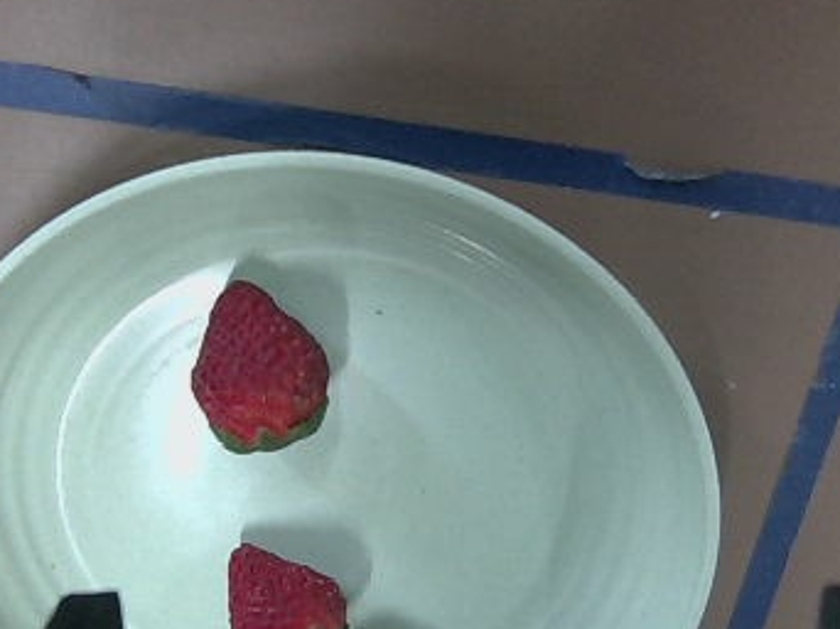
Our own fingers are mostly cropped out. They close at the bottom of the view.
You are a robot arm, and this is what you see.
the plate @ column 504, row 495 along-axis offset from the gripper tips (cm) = 13
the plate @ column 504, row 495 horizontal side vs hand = right
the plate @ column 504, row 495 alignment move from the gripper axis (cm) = right: 2, down: 3
